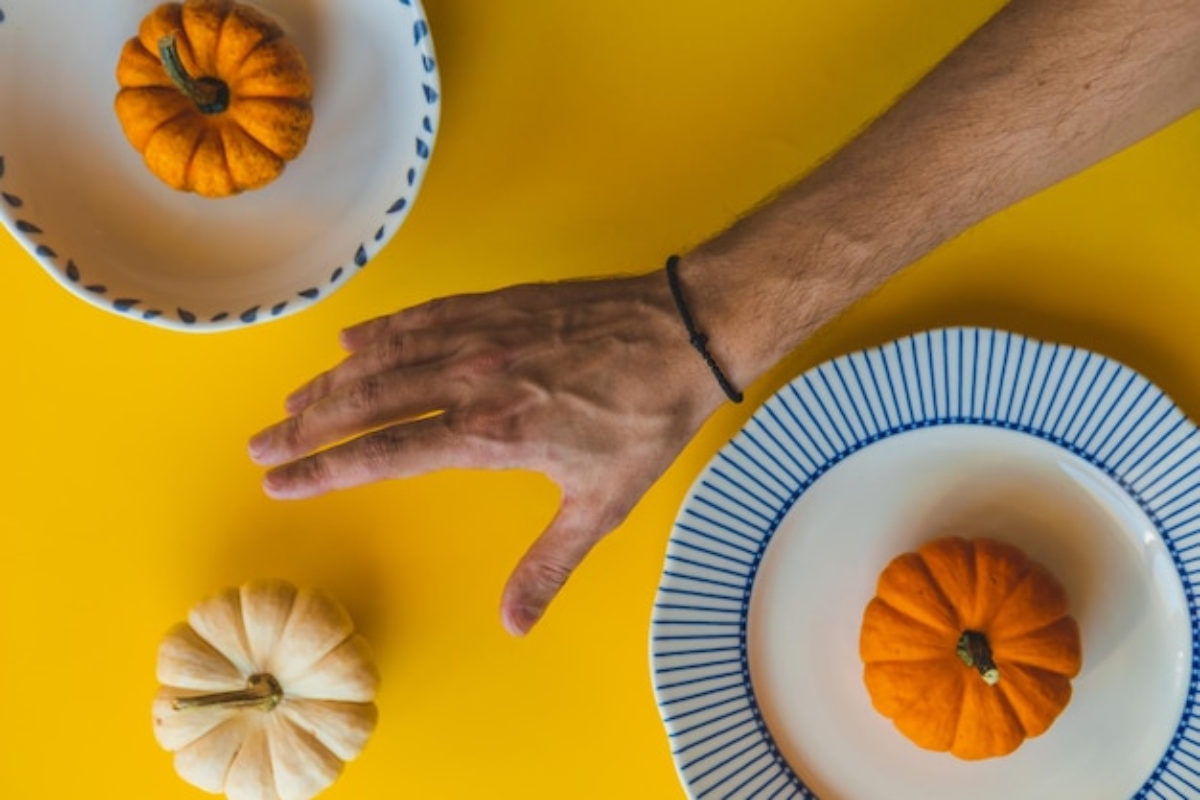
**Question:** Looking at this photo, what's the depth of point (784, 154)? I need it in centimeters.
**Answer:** 72.1 cm

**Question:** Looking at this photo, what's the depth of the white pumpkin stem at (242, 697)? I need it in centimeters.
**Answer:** 69.8 cm

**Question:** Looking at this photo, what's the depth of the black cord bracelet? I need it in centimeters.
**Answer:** 67.1 cm

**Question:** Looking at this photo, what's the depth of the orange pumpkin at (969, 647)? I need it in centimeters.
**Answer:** 66.8 cm

